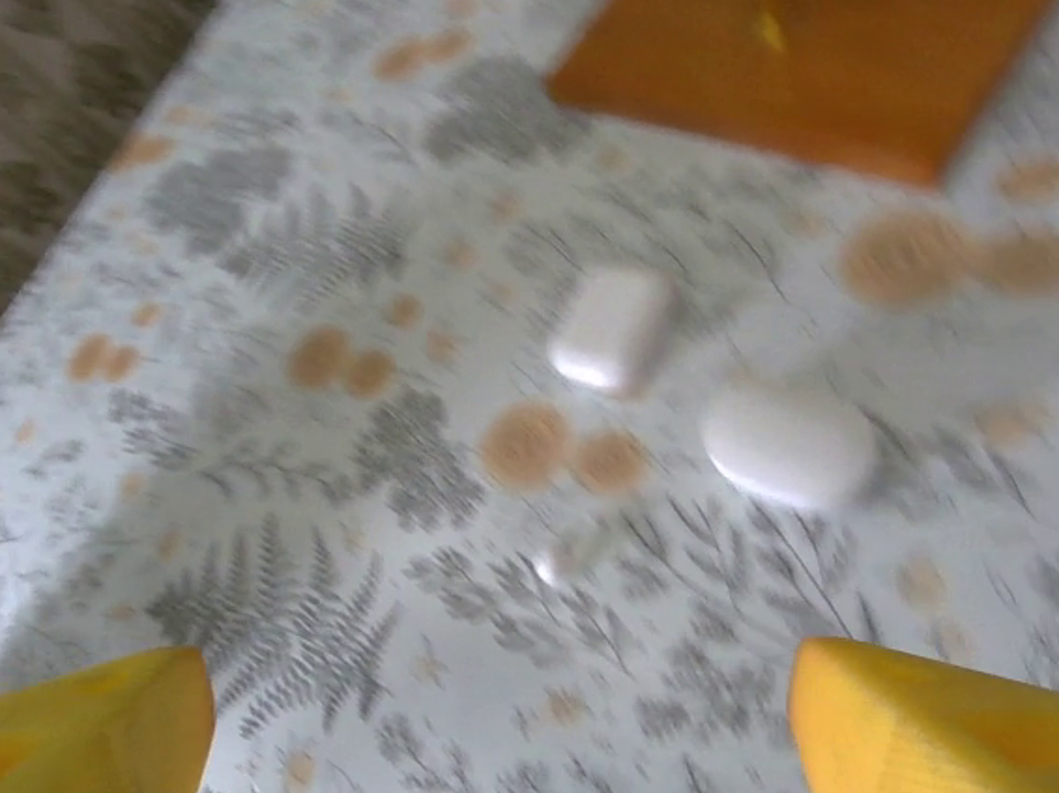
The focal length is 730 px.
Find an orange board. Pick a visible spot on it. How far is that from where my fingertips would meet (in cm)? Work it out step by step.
Where the fingertips would meet: pixel (501, 679), depth: about 9.3 cm
Orange board: pixel (824, 47), depth: about 33.2 cm
Ahead = object depth - fingertip depth = 33.2 - 9.3 = 23.9 cm
Right of the fingertips: about 15.1 cm
Down from the fingertips: about -19.8 cm
Straight-line distance = sqrt(ahead^2 + right^2 + down^2) = sqrt(23.9^2 + 15.1^2 + (-19.8)^2) = 34.5 cm
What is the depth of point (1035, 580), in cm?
22.6
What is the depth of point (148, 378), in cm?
47.5
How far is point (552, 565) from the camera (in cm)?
28.5
